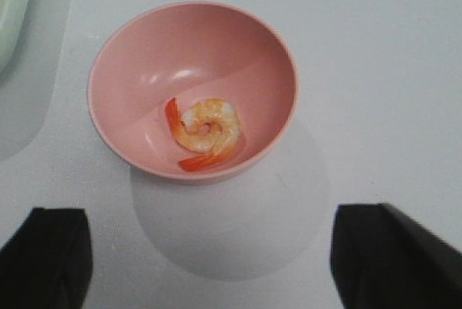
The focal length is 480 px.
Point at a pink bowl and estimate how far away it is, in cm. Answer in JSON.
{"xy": [190, 52], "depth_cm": 35.9}
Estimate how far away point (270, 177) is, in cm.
33.7
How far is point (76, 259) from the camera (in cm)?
9.5
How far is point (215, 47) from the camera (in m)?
0.357
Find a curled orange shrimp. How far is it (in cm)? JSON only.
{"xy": [207, 130], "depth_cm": 34.2}
